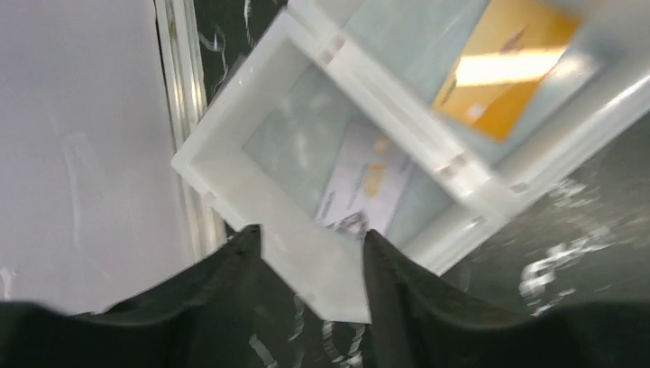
The spot at pixel <590, 140> has a depth from the camera of twenty-one centimetres.
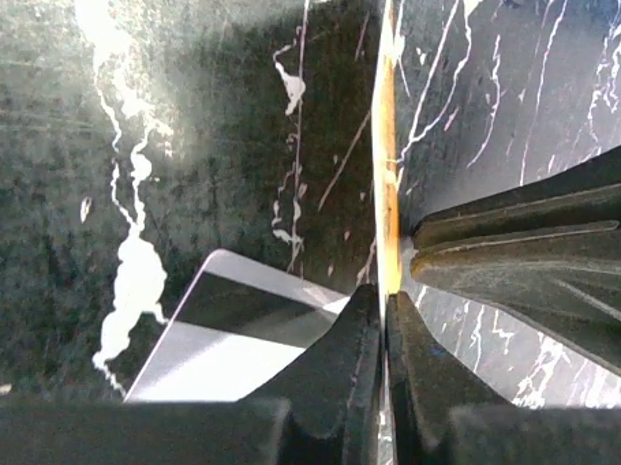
The spot at pixel <512, 44> has a depth from the camera of seventeen centimetres.
